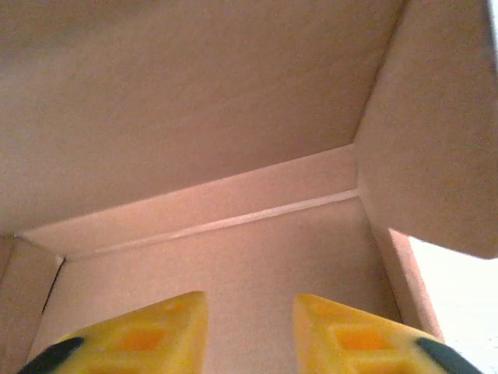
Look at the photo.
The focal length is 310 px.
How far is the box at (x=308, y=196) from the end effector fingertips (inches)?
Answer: The fingertips are 5.3 inches from the box at (x=308, y=196).
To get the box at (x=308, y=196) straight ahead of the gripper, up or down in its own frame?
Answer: In the gripper's own frame, the vertical direction toward the box at (x=308, y=196) is down.
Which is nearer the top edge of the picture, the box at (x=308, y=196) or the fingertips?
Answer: The box at (x=308, y=196) is closer to the top edge than the fingertips.
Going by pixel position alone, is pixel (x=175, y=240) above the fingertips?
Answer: Yes.
